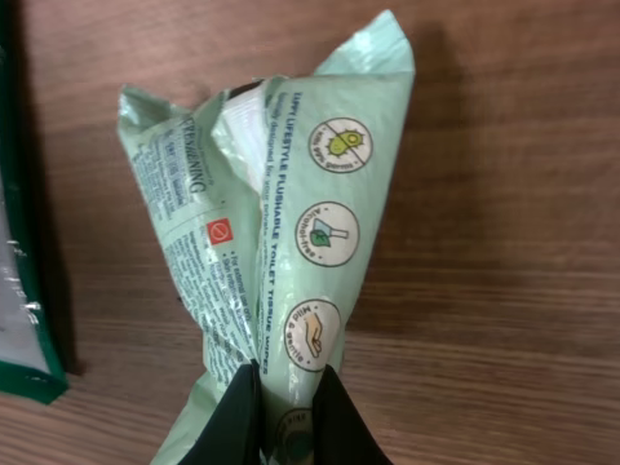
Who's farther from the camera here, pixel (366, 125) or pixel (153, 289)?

pixel (153, 289)

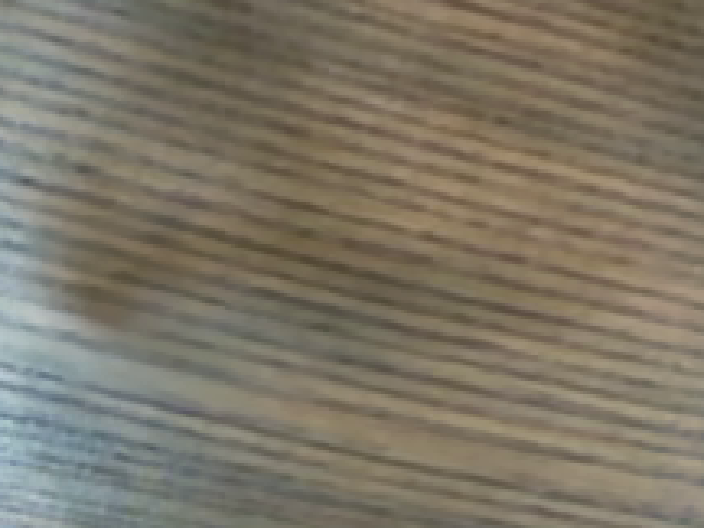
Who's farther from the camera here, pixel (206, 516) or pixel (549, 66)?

pixel (206, 516)

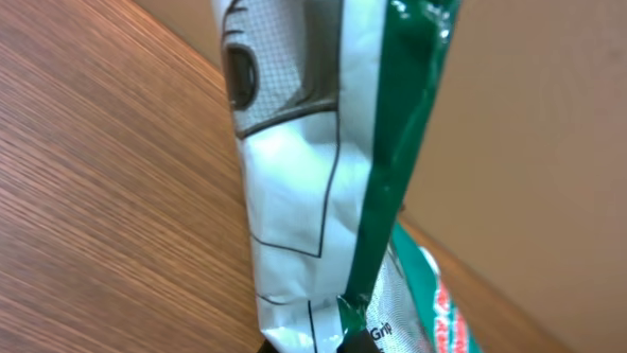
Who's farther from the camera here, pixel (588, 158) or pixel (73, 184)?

pixel (588, 158)

